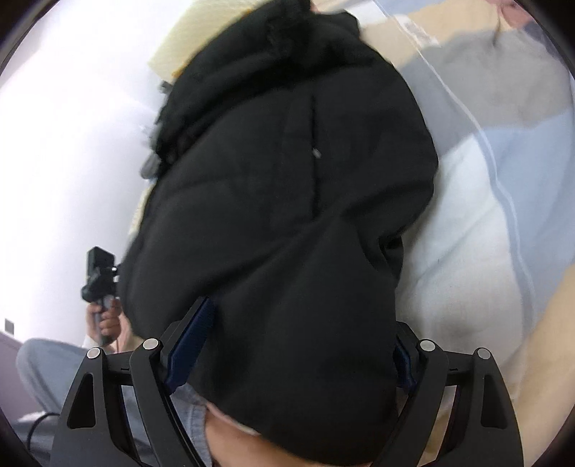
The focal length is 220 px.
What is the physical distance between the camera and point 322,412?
0.066m

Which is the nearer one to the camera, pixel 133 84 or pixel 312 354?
pixel 312 354

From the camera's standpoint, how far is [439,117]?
11.2cm

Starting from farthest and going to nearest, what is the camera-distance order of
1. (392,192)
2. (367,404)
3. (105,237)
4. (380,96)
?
(105,237) > (380,96) > (392,192) > (367,404)

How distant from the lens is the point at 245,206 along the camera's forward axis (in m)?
0.152

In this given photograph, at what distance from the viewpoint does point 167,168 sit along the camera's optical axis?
1.510 ft

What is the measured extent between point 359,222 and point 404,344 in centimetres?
6.2

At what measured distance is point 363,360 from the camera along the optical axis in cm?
7.2

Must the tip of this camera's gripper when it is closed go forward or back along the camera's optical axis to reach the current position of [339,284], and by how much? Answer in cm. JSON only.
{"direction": "back", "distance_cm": 4.1}

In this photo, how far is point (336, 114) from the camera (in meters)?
0.151

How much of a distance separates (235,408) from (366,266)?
93 millimetres

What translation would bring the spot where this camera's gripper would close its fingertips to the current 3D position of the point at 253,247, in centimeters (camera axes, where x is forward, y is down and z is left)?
(0.0, -3.1, 2.0)

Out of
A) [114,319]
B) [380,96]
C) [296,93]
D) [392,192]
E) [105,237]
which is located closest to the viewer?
[392,192]

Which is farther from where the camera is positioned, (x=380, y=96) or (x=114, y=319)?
(x=114, y=319)

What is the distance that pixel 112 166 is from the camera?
3.804 feet

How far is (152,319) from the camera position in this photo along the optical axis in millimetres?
134

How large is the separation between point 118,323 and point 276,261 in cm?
50.6

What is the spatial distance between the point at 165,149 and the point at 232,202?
0.360 m

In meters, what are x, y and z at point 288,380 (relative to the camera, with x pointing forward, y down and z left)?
(0.078, 0.059, -0.001)

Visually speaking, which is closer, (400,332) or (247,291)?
(400,332)

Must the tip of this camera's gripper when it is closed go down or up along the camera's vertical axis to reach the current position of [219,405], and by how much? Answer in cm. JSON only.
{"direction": "down", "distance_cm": 5.2}

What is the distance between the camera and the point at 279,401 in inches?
2.94

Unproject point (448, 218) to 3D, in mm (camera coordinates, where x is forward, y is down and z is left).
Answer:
(90, -10, -84)

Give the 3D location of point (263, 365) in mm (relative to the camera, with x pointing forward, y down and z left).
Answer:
(87, 57, 10)

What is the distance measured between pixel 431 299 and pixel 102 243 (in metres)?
1.616

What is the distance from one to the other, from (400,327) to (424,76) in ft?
0.654

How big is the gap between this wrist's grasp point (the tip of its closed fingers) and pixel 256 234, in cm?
4.4
